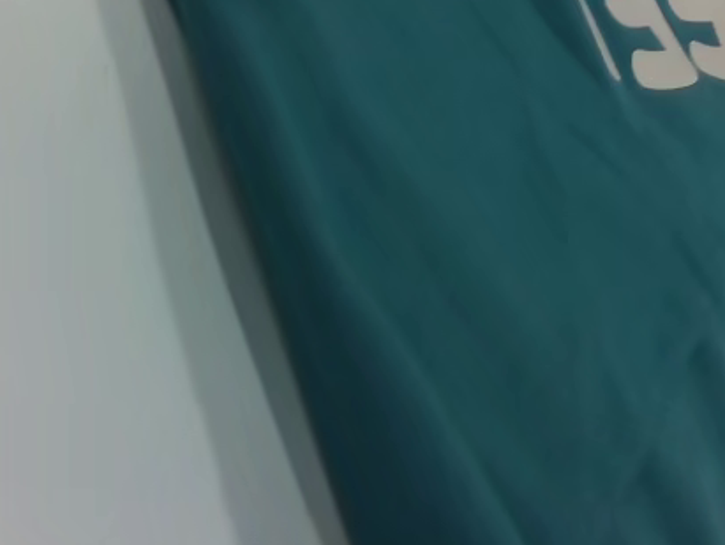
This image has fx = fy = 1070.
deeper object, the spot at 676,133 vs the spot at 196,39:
the spot at 676,133
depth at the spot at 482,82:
0.262 m
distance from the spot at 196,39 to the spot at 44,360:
0.074 m
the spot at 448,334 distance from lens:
0.216 m
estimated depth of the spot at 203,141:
0.206 m
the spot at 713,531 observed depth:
0.247 m
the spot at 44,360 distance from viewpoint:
0.169 m
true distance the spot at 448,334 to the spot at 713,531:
0.082 m
